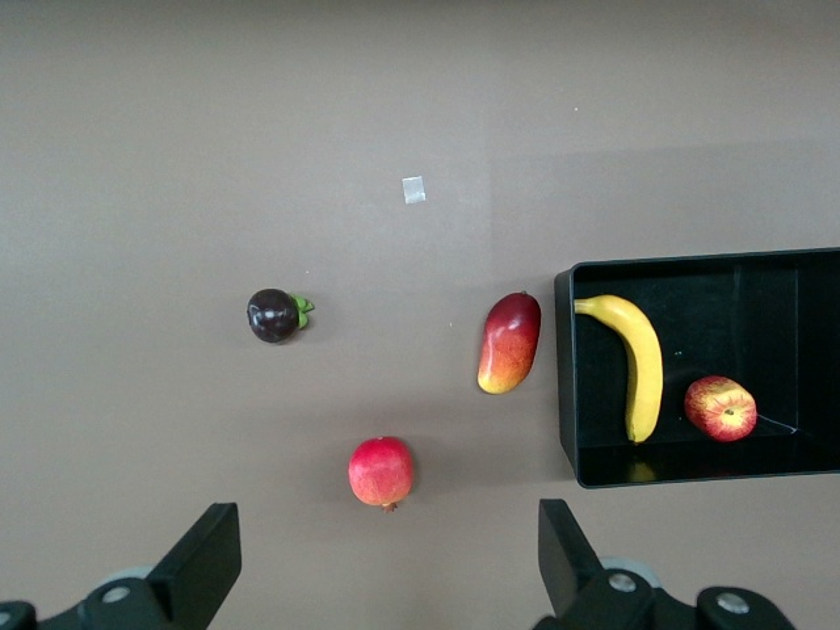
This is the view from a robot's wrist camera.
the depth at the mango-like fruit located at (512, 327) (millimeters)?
571 millimeters

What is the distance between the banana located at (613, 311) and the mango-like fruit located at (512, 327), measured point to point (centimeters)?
12.1 centimeters

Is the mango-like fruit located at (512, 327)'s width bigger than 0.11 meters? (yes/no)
No

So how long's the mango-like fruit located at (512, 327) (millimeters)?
117 millimeters

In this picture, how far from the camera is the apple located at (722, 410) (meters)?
0.568 meters

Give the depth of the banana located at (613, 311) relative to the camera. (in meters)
0.584 meters

